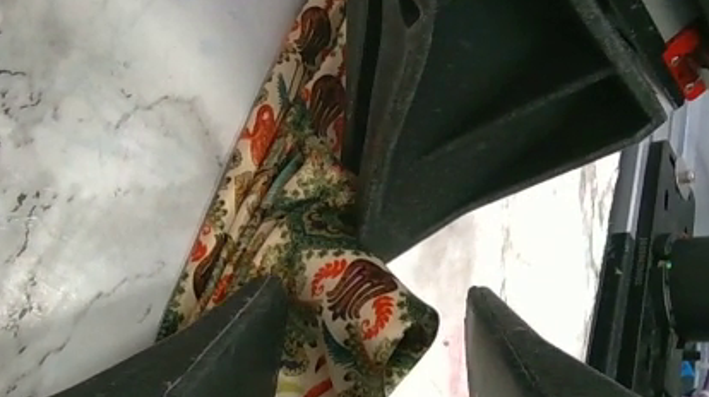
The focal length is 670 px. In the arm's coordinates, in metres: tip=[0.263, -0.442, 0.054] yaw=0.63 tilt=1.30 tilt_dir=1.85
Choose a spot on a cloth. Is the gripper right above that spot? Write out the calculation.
Cloth: at (281, 211)
Going straight down, the gripper lands at: (366, 303)
Offset right in the picture ≈ -0.008 m
Offset up in the picture ≈ 0.023 m
Picture right, in the arm's axes = (cos(yaw), sin(yaw)) = (cos(0.63), sin(0.63)) = (0.808, 0.589)
Picture up, in the arm's axes = (-sin(yaw), cos(yaw)) = (-0.589, 0.808)
Move = offset right * picture right + offset up * picture up = -0.008 * (0.808, 0.589) + 0.023 * (-0.589, 0.808) = (-0.020, 0.014) m
Target = tip + move = (0.263, -0.442) + (-0.020, 0.014) = (0.243, -0.428) m
Length of the move = sqrt((-0.020)^2 + 0.014^2) = 0.024 m
Lined up (within 0.02 m)? 0.024 >= 0.02, so no
